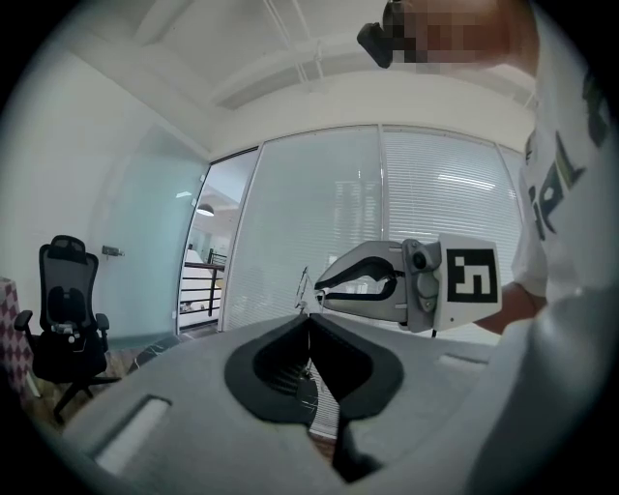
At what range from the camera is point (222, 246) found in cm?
197.6

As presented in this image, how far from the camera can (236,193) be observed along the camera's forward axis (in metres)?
1.806

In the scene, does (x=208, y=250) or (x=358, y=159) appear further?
(x=208, y=250)

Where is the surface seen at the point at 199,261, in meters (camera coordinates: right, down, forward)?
(-1.647, 0.222, 1.900)

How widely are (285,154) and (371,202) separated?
2.819 feet

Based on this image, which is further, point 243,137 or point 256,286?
point 243,137

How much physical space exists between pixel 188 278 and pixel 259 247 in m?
1.528

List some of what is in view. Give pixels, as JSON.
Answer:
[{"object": "wire", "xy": [302, 287]}]

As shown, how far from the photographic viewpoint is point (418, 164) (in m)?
0.780

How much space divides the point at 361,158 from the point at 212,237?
225.8 centimetres

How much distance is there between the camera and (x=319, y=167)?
1.015 metres

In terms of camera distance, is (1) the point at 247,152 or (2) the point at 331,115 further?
(1) the point at 247,152

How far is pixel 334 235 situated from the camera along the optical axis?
2.931 feet

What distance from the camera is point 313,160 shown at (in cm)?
104.6

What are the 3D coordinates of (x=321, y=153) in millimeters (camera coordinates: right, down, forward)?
(98, -740, 1036)

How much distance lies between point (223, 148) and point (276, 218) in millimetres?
1462

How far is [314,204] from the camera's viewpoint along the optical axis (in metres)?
0.972

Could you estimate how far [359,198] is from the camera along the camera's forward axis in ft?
2.892
